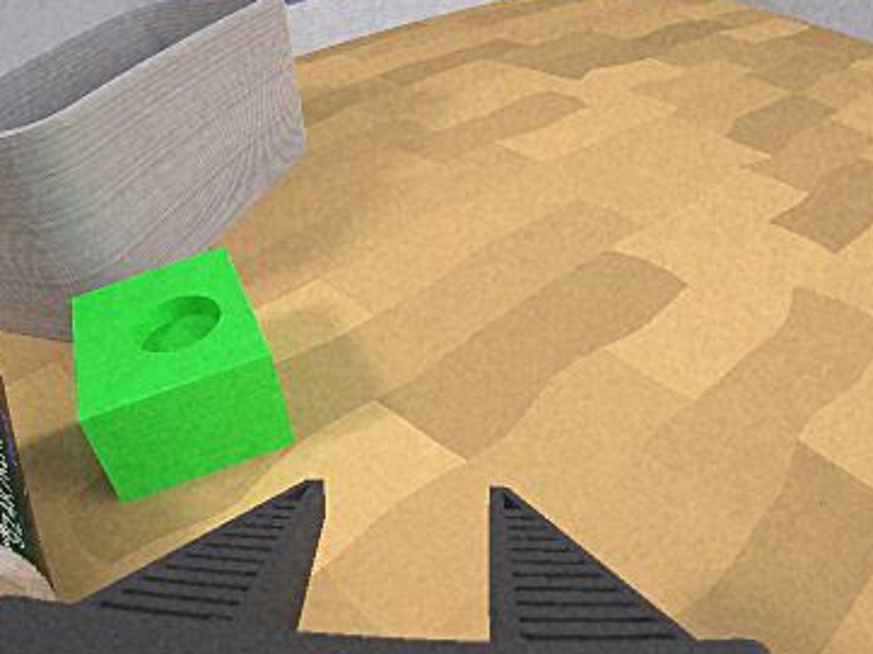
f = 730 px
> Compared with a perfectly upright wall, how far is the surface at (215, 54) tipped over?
0 deg.
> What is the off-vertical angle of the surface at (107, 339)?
90 deg.
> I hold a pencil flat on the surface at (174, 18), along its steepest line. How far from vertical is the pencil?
0 deg.
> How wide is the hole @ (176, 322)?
0.030 metres.
